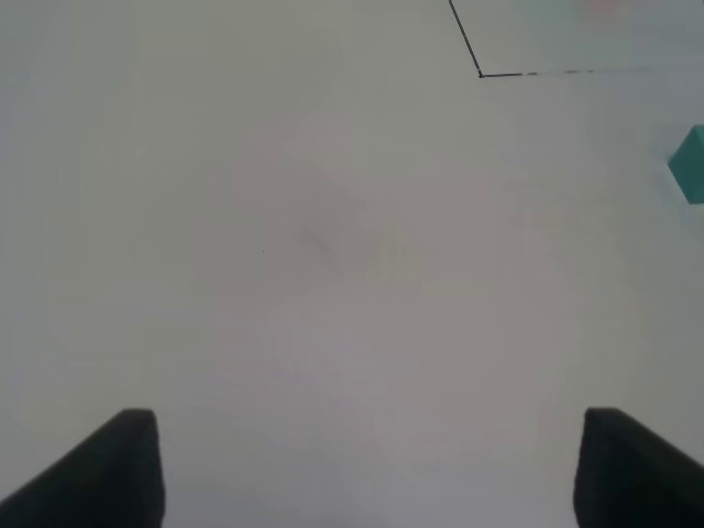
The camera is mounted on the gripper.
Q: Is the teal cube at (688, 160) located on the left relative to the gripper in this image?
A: no
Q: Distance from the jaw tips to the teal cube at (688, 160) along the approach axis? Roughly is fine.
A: 14 inches
